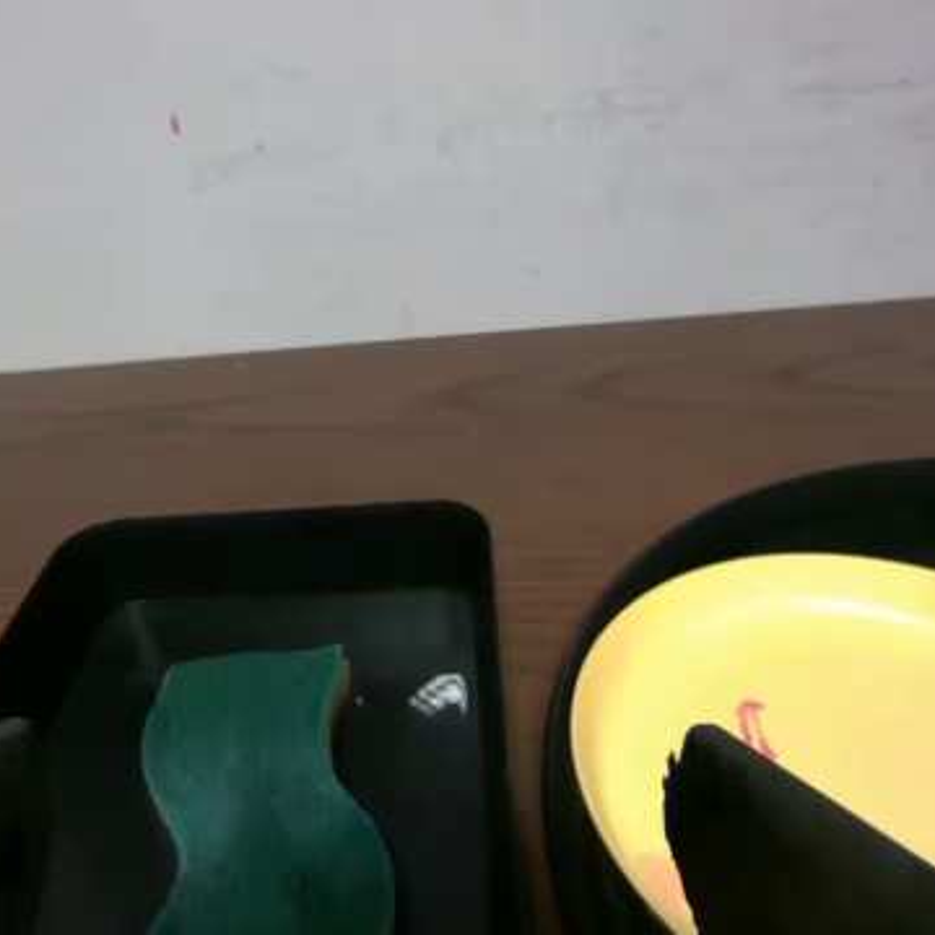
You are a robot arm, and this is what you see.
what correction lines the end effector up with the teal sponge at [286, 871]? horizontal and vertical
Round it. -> 1 in to the left; 5 in down
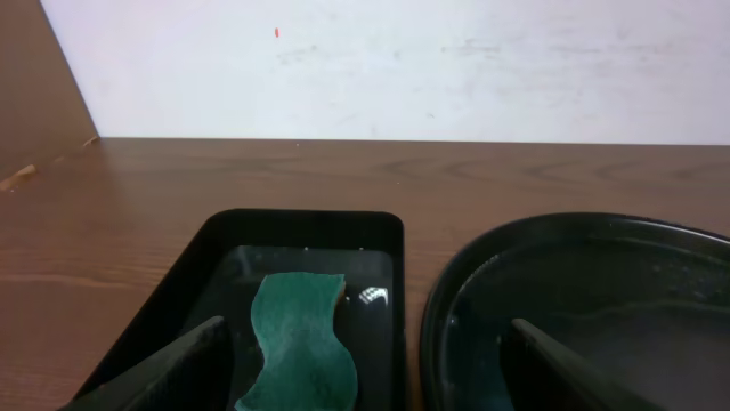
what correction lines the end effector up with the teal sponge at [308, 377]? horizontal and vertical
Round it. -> 1 in to the left; 5 in down
